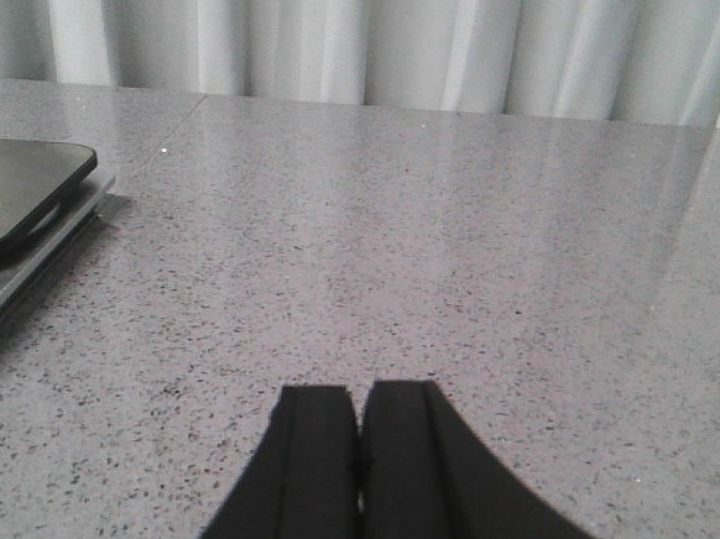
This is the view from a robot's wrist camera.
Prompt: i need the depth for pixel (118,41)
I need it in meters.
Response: approximately 0.639 m

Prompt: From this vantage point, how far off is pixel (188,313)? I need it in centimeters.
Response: approximately 28.4 cm

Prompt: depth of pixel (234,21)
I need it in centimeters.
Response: approximately 63.9 cm

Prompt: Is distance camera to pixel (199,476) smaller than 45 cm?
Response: yes

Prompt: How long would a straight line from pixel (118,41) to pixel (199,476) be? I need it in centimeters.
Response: approximately 57.3 cm

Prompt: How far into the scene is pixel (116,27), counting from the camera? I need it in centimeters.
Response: approximately 63.3 cm

